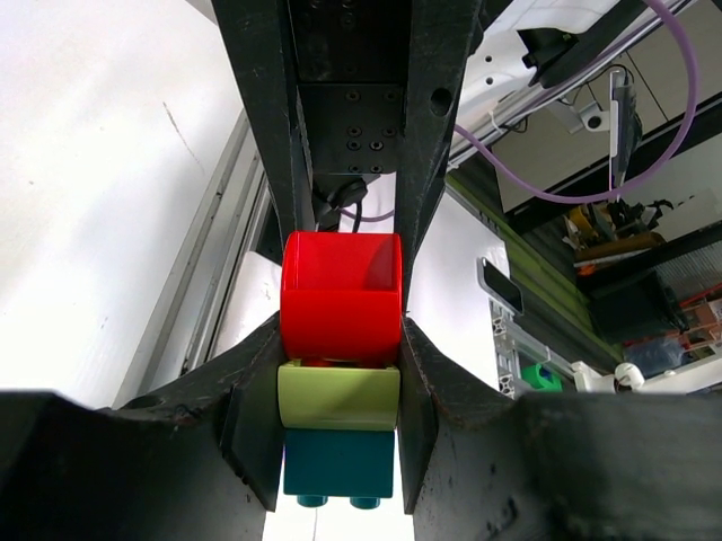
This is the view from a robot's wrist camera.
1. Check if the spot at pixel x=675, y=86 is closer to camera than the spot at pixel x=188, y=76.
no
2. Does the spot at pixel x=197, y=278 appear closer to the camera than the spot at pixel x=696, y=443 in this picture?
no
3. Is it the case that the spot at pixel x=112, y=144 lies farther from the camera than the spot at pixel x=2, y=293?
yes
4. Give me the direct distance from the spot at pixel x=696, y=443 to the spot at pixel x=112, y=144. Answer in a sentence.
It's about 52.7 cm.
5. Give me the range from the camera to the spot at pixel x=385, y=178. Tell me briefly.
Maybe 79.4 cm.
